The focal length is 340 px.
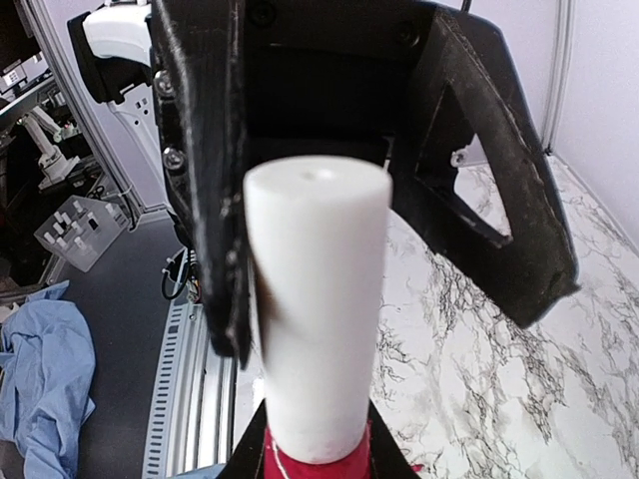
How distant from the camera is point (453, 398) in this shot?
1.199 ft

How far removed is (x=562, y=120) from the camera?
0.627m

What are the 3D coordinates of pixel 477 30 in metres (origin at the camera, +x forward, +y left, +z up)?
(0.072, -0.044, 0.054)

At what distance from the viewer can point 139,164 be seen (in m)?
0.701

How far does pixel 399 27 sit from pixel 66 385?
0.593 meters

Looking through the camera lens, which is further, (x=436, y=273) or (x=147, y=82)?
(x=436, y=273)

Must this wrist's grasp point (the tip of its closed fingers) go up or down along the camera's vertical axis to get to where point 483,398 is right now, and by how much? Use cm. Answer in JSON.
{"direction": "down", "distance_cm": 14.7}

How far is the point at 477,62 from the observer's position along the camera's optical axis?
66 millimetres

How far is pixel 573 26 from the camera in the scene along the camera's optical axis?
0.485 meters

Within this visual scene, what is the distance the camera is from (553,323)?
396mm

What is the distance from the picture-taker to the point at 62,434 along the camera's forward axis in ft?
1.131

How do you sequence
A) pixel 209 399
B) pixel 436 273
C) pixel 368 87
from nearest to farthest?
pixel 368 87
pixel 209 399
pixel 436 273

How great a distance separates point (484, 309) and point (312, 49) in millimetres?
460

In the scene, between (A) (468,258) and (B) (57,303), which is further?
(B) (57,303)

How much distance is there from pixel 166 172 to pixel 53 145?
1342mm

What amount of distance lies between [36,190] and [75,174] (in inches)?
98.48

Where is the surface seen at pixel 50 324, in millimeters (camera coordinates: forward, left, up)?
(507, 491, -166)

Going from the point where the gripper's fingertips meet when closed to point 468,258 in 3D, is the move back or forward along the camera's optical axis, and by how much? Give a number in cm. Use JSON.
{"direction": "back", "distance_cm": 2.1}

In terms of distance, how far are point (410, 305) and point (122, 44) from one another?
47.7 cm

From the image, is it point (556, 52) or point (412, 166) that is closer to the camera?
point (412, 166)

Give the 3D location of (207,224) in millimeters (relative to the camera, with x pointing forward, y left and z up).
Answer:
(42, 13, 2)

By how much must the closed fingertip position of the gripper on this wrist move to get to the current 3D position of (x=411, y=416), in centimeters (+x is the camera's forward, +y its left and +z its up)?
(26.9, -11.9, -16.3)

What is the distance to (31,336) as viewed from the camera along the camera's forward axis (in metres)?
0.489

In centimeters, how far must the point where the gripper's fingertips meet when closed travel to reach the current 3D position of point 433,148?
8.5

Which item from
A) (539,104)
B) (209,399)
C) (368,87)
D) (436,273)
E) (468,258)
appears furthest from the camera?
(539,104)

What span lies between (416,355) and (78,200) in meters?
0.907

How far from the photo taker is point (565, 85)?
57.9cm
